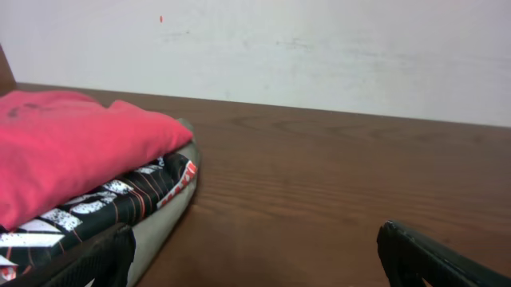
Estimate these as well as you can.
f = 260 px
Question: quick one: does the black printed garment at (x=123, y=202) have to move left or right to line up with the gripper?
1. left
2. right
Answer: 2

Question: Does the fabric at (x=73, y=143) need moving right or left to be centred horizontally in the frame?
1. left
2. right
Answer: 2

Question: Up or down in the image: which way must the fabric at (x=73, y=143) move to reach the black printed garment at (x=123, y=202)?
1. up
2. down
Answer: 2

